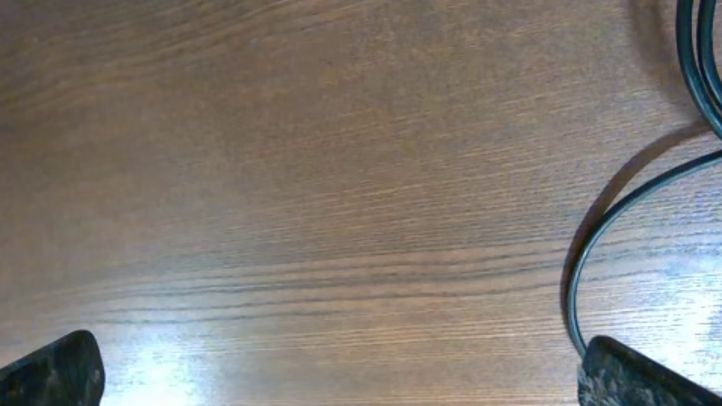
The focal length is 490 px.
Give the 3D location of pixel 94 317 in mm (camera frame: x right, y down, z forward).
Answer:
(-203, 87, 366)

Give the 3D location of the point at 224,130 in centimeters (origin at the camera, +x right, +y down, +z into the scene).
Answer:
(-8.5, -4.5, 29.9)

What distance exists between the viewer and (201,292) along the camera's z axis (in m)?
0.334

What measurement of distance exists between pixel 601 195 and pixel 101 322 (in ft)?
1.152

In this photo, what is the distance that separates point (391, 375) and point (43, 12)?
0.328 meters

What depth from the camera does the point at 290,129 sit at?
288 mm

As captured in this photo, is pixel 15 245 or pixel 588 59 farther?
pixel 15 245

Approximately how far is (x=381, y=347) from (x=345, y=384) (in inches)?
1.54

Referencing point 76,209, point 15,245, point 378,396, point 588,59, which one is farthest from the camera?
point 15,245

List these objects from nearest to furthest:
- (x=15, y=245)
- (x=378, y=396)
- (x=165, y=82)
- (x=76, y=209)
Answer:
(x=165, y=82)
(x=378, y=396)
(x=76, y=209)
(x=15, y=245)

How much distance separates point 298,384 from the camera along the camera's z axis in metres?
0.334

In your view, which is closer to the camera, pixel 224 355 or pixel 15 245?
pixel 224 355

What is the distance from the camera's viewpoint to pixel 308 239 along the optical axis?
304 millimetres

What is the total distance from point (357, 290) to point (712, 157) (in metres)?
0.198

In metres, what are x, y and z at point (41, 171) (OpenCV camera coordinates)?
(-0.231, -0.023, 0.343)

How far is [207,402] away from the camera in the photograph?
359 mm

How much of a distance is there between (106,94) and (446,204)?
22.9 cm

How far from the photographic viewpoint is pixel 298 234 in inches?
11.98

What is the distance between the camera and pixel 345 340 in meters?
0.316

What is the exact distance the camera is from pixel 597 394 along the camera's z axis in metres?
0.095

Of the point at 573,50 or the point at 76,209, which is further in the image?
the point at 76,209

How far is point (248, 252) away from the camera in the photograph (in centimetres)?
31.7

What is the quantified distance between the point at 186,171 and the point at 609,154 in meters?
0.246
